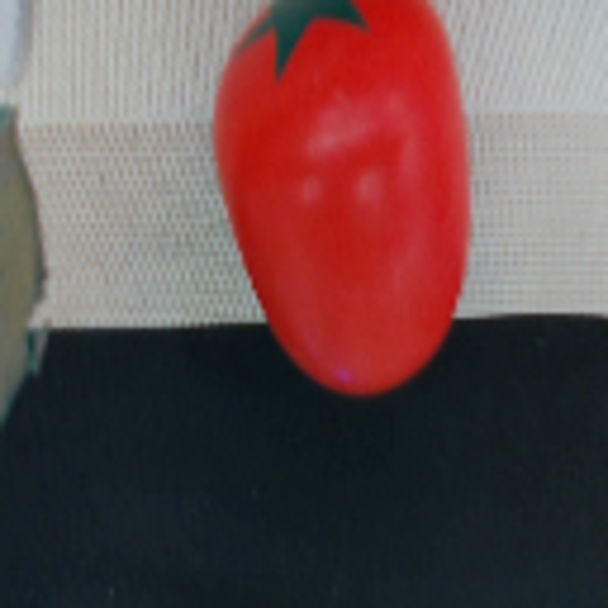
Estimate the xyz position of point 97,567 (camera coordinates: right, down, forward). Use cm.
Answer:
(-6.0, 5.6, 17.0)

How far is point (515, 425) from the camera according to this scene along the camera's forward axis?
0.519ft

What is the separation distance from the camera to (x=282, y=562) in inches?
6.69

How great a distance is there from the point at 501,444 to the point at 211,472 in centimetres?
8.0

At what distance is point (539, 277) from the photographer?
14.9cm

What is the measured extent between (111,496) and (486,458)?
0.345 ft

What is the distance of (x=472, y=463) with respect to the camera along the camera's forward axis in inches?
6.35

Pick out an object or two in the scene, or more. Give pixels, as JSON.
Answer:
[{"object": "dark tabletop", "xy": [239, 501]}, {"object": "red tomato", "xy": [339, 192]}, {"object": "woven placemat", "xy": [144, 239]}]

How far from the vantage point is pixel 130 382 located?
0.510ft

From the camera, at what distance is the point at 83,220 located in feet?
0.47

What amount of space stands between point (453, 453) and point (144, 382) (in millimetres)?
85

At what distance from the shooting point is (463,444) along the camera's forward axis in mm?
160

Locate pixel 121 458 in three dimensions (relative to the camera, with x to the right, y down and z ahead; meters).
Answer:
(-0.050, 0.031, 0.162)

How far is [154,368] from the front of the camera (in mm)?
154
